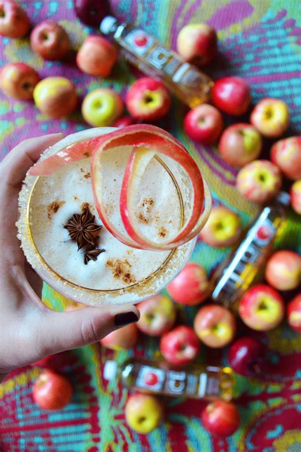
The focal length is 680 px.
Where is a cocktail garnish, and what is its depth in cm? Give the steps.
Pixel: (82, 228)
Edges: (83, 210), (84, 245)
Size in pixels = √((84 - 83)² + (245 - 210)²) = 35 px
Actual size ≈ 2.2 cm
Depth = focal length × actual size / size in pixels = 680 × 2.2 / 35 = 42.7 cm
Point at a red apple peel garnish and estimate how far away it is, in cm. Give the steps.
Pixel: (133, 177)
Edges: (70, 145), (207, 217)
Size in pixels = √((207 - 70)² + (217 - 145)²) = 155 px
Actual size ≈ 9.1 cm
Depth = focal length × actual size / size in pixels = 680 × 9.1 / 155 = 39.9 cm
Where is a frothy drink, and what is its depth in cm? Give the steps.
Pixel: (107, 252)
Edges: (20, 199), (186, 260)
Size in pixels = √((186 - 20)² + (260 - 199)²) = 177 px
Actual size ≈ 11.2 cm
Depth = focal length × actual size / size in pixels = 680 × 11.2 / 177 = 43.0 cm
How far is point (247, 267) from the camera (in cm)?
56.0
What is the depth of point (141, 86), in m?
0.568
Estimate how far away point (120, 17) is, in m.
0.595
